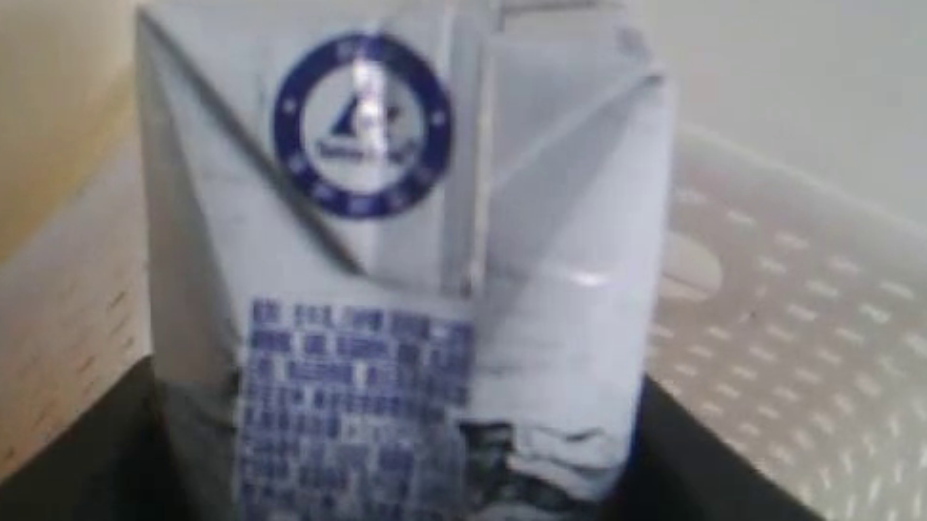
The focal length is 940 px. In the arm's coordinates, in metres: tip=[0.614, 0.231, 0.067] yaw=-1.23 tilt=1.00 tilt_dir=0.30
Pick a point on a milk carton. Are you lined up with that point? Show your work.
Milk carton: pixel (405, 313)
Going straight down, the gripper lands at: (392, 425)
Offset right in the picture ≈ -0.004 m
Offset up in the picture ≈ -0.008 m, ignoring height (the point only appears above the landing spot because of the viewpoint)
Picture right, in the arm's axes = (cos(yaw), sin(yaw)) = (cos(-1.23), sin(-1.23)) = (0.334, -0.942)
Picture up, in the arm's axes = (-sin(yaw), cos(yaw)) = (0.942, 0.334)
Move = offset right × picture right + offset up × picture up = -0.004 × (0.334, -0.942) + (-0.008) × (0.942, 0.334) = (-0.009, 0.001) m
New position = tip + move = (0.614, 0.231) + (-0.009, 0.001) = (0.605, 0.232) m
Distance to move = √((-0.009)² + 0.001²) = 0.009 m
Lined up (within 0.02 m)? 0.009 < 0.02, so yes
